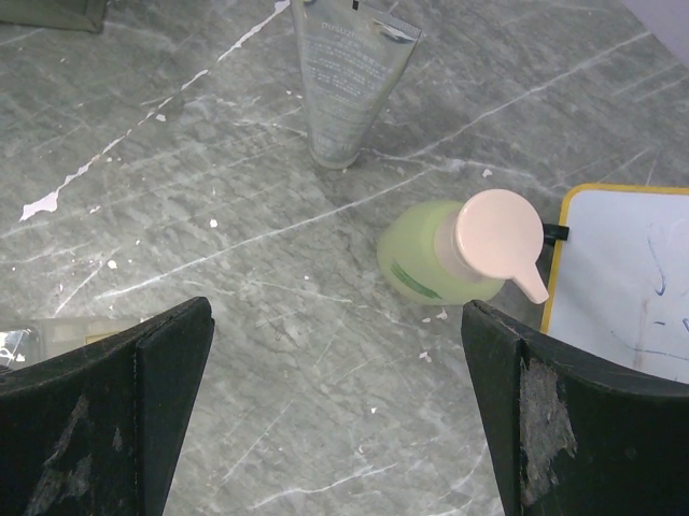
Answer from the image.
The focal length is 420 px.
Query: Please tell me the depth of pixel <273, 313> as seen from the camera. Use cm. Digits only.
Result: 38.2
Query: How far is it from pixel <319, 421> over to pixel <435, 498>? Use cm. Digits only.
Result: 12.6
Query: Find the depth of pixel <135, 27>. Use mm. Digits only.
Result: 401
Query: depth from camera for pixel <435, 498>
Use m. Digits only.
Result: 0.378
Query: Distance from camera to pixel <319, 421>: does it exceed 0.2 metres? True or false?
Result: True.
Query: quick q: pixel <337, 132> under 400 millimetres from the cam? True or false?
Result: True.
